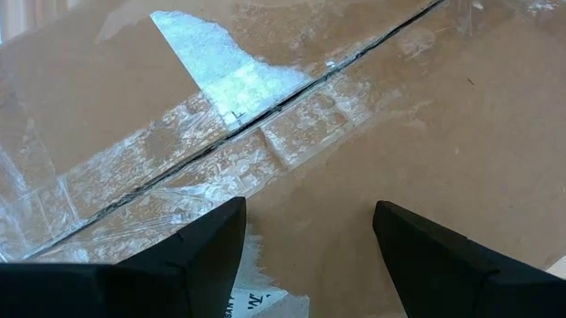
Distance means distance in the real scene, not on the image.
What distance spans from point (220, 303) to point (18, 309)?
0.05 metres

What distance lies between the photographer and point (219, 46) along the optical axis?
16.6cm

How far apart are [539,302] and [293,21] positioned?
0.17 metres

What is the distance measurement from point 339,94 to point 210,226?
9.8 cm

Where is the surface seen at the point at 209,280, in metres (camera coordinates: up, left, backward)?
(-0.029, 0.017, -0.069)

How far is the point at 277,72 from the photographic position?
160mm

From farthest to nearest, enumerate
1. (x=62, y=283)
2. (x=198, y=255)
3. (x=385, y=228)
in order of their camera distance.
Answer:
1. (x=385, y=228)
2. (x=198, y=255)
3. (x=62, y=283)

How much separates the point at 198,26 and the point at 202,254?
5.72 inches

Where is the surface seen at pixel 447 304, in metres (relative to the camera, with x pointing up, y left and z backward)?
(-0.033, -0.037, -0.066)

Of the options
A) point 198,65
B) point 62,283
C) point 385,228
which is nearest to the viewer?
point 62,283

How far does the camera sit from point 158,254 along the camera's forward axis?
0.07m

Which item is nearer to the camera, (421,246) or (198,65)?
(421,246)

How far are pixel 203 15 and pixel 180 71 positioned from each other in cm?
4.4

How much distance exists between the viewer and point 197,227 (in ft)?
0.26

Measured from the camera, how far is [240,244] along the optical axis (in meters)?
0.10

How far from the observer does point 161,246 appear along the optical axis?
69 mm

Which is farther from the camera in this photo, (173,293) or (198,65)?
(198,65)

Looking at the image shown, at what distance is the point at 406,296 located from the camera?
0.276ft

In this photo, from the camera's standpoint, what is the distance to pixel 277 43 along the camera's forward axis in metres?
0.17

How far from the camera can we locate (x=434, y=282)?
0.07 meters

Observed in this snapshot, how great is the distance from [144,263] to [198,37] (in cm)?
14.2

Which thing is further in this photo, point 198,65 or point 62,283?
point 198,65

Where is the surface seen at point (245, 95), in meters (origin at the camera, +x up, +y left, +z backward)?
(0.032, 0.019, -0.152)
